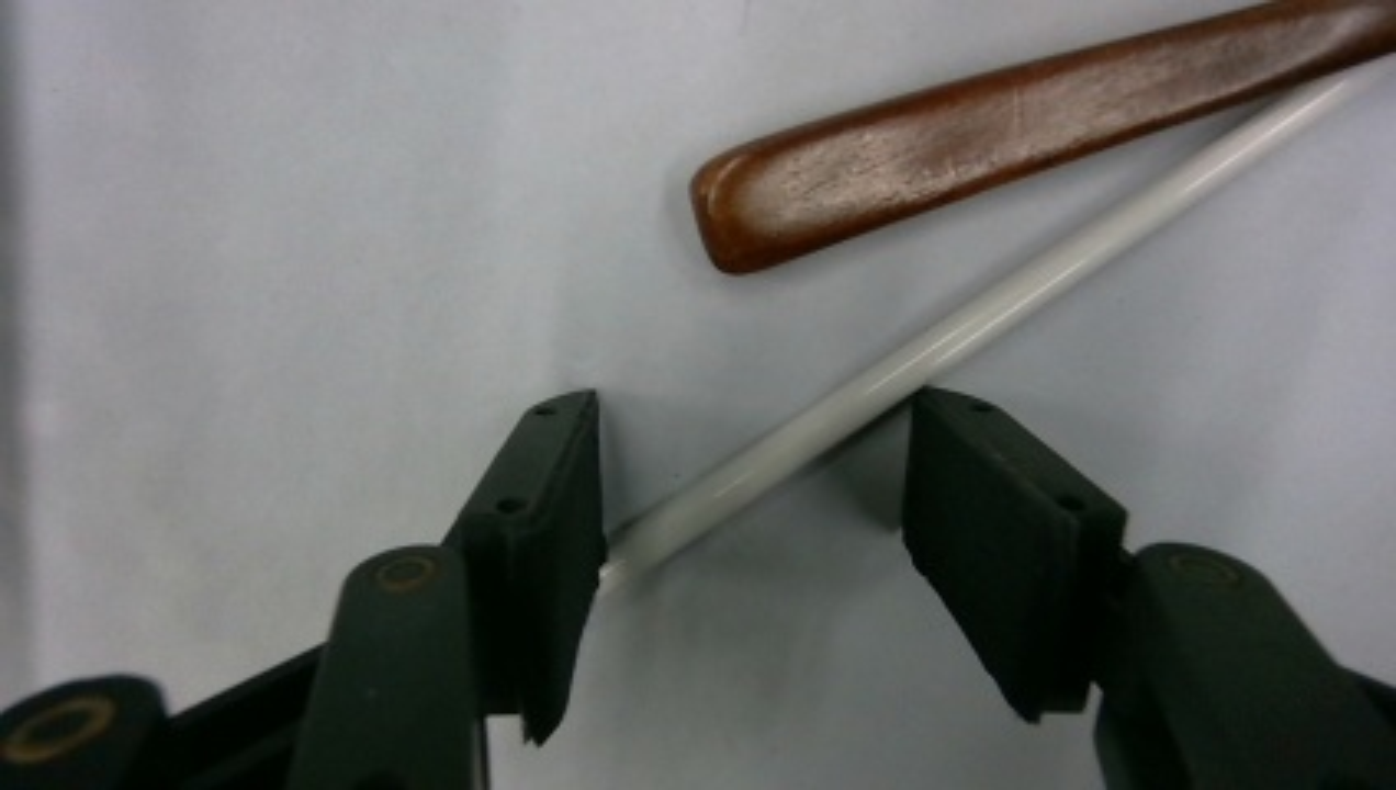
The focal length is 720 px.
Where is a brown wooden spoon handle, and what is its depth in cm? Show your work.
Location: (890, 159)
Edges: (1029, 63), (1062, 160)
Size in pixels = sqrt((1062 - 1029)^2 + (160 - 63)^2) = 102 px
Real size ≈ 1.3 cm
Depth = focal length * real size / size in pixels = 720 * 1.3 / 102 = 9.2 cm
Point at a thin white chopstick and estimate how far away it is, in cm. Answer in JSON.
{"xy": [686, 518], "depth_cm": 10.8}
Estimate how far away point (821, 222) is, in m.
0.096
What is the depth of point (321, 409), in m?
0.104
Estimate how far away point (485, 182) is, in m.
0.097
